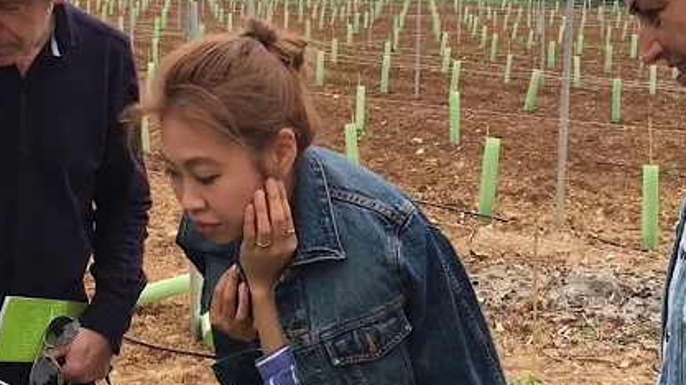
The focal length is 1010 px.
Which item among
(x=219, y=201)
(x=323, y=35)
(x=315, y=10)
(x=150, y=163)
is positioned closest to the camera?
(x=219, y=201)

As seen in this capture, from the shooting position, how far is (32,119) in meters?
1.64

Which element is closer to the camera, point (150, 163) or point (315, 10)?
point (150, 163)

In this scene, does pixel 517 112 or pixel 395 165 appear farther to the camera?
pixel 517 112

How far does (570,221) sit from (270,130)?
4773 millimetres

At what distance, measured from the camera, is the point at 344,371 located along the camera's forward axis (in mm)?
1306

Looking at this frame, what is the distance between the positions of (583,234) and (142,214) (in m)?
4.04

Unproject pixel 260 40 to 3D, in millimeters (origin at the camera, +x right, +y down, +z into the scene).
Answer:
(-110, -202, 1342)

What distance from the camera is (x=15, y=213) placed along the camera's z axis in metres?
1.65

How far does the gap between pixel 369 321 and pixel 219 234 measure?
0.74 feet

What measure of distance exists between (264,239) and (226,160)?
0.36ft

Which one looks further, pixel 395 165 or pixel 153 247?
pixel 395 165

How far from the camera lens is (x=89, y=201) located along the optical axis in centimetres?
180

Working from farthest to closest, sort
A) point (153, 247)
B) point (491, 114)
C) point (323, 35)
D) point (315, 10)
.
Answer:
point (315, 10)
point (323, 35)
point (491, 114)
point (153, 247)

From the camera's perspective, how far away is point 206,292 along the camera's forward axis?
5.14ft

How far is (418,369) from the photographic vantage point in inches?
52.8

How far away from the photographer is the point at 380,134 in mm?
8189

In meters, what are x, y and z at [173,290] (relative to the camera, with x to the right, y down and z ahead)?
(-0.67, 0.39, 4.01)

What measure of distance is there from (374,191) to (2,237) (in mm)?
670

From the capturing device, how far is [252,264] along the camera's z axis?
1.32 metres

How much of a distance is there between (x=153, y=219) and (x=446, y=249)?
448cm

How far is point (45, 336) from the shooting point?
172 centimetres

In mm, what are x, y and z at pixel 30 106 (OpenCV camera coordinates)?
(-512, -141, 1637)
